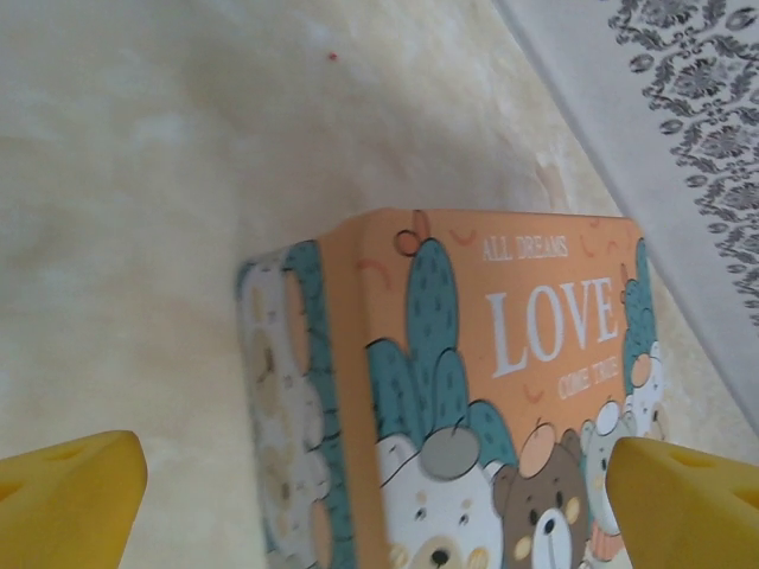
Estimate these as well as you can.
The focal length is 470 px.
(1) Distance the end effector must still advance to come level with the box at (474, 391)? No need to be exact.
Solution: In the pointing direction, the distance still to close between the jaws and the box at (474, 391) is 0.03 meters.
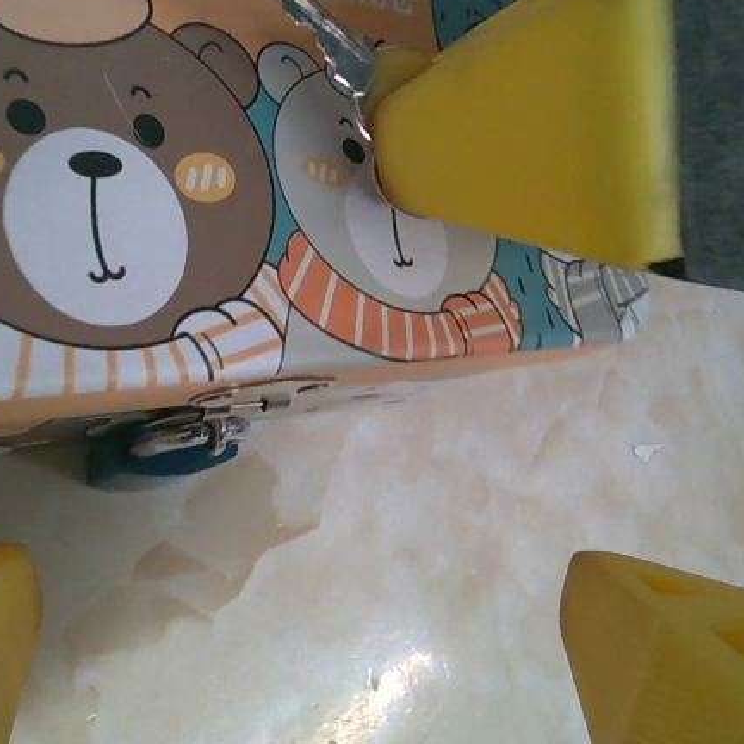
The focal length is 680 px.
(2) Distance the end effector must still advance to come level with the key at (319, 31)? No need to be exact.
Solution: In the pointing direction, the distance still to close between the jaws and the key at (319, 31) is 0.04 meters.
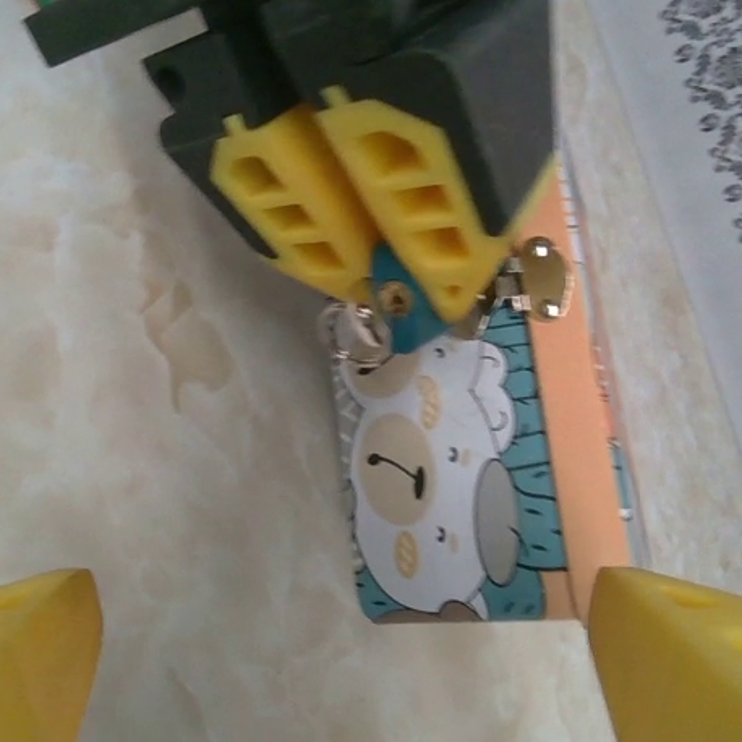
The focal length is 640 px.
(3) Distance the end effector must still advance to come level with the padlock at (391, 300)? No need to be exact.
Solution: In the pointing direction, the distance still to close between the jaws and the padlock at (391, 300) is 0.06 meters.
